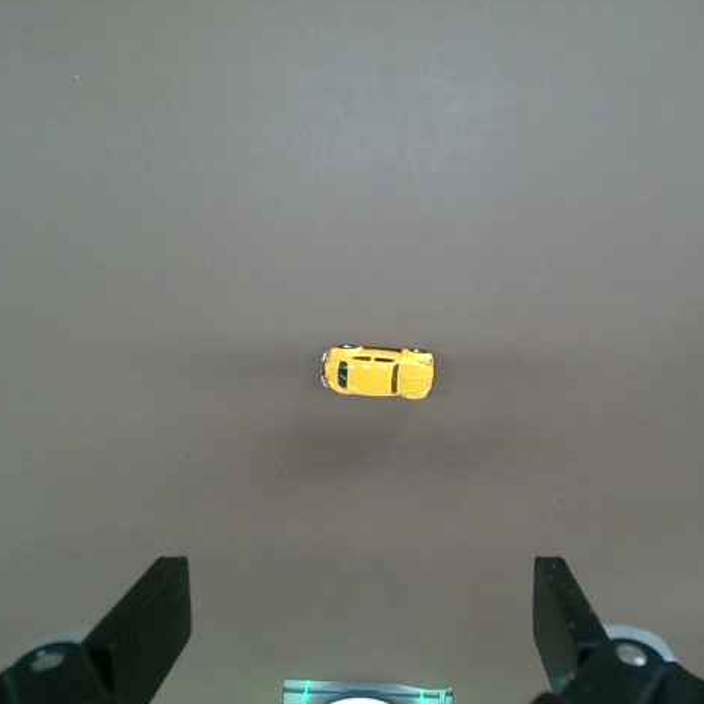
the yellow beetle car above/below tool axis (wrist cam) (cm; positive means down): -0.6
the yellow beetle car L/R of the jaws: left
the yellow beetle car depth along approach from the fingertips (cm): 39.3
